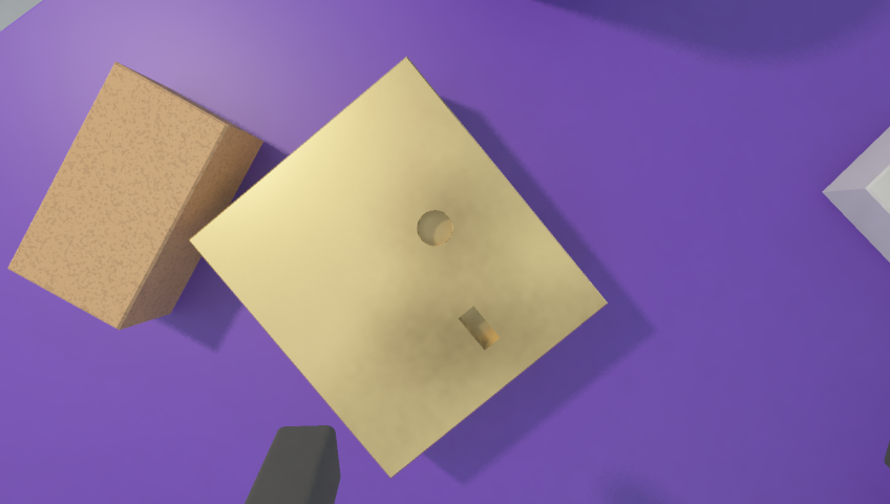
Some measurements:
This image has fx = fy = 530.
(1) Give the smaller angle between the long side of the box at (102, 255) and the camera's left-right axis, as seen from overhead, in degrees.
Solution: Approximately 61°.
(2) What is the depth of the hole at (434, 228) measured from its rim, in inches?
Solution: Approximately 0.3 inches.
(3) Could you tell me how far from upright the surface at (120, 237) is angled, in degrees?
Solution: Approximately 90°.
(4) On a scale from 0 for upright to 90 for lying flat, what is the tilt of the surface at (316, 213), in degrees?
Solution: Approximately 90°.
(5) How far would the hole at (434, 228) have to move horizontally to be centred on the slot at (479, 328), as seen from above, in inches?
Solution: Approximately 1.4 inches.
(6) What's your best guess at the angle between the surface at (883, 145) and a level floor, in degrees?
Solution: Approximately 90°.
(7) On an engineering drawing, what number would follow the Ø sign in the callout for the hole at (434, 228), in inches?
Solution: Approximately 0.5 inches.
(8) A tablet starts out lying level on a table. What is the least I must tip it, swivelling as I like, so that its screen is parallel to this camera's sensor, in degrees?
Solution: Approximately 3°.
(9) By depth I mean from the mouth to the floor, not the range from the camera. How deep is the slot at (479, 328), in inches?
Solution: Approximately 0.4 inches.
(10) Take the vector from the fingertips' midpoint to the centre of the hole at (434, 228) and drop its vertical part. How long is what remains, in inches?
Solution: Approximately 2.0 inches.
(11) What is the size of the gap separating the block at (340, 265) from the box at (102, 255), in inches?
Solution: Approximately 0.3 inches.
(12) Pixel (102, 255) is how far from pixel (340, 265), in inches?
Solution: Approximately 3.0 inches.
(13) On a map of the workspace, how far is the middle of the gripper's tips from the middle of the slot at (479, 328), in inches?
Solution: Approximately 0.8 inches.
